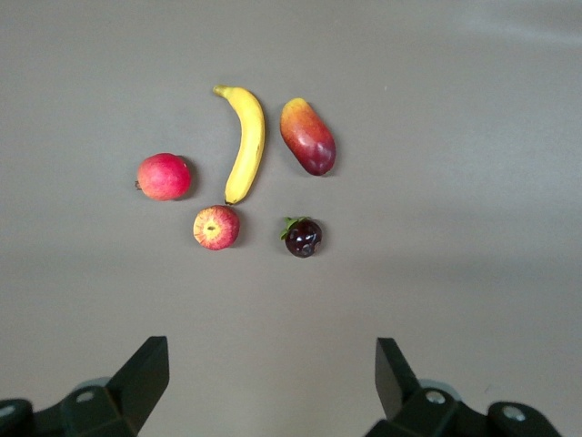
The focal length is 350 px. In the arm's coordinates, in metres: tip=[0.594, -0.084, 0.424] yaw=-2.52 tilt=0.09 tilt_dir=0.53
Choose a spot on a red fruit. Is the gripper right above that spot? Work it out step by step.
Red fruit: pixel (165, 177)
Where the gripper would land: (310, 243)
Error right in the image ~ -0.216 m
Error up in the image ~ 0.103 m
Image right, in the arm's axes = (cos(yaw), sin(yaw)) = (cos(-2.52), sin(-2.52)) = (-0.813, -0.582)
Image up, in the arm's axes = (-sin(yaw), cos(yaw)) = (0.582, -0.813)
Move = error right * image right + error up * image up = -0.216 * (-0.813, -0.582) + 0.103 * (0.582, -0.813) = (0.236, 0.042) m
Target = tip + move = (0.594, -0.084) + (0.236, 0.042) = (0.830, -0.042) m
Length of the move = sqrt(0.236**2 + 0.042**2) = 0.240 m
Lined up (within 0.02 m)? 0.240 >= 0.02, so no
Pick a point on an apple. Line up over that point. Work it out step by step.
Apple: pixel (216, 223)
Where the gripper would land: (310, 243)
Error right in the image ~ -0.140 m
Error up in the image ~ 0.033 m
Image right, in the arm's axes = (cos(yaw), sin(yaw)) = (cos(-2.52), sin(-2.52)) = (-0.813, -0.582)
Image up, in the arm's axes = (-sin(yaw), cos(yaw)) = (0.582, -0.813)
Move = error right * image right + error up * image up = -0.140 * (-0.813, -0.582) + 0.033 * (0.582, -0.813) = (0.133, 0.055) m
Target = tip + move = (0.594, -0.084) + (0.133, 0.055) = (0.727, -0.029) m
Length of the move = sqrt(0.133**2 + 0.055**2) = 0.144 m
Already lined up (within 0.02 m)? 0.144 >= 0.02, so no
